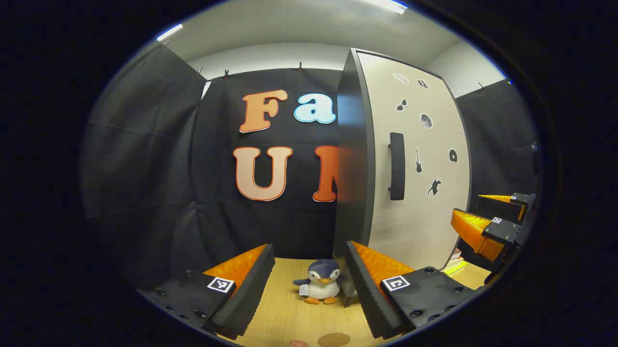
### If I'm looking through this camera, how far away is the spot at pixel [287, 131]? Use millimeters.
Estimated at 773 mm.

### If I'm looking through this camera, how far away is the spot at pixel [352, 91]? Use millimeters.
Estimated at 382 mm.

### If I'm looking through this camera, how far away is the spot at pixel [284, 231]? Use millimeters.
Estimated at 750 mm.

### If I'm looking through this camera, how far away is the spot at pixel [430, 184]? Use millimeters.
Estimated at 277 mm.

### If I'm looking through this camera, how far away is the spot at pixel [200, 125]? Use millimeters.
Estimated at 685 mm.

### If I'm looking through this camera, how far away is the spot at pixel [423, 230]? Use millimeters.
Estimated at 280 mm.

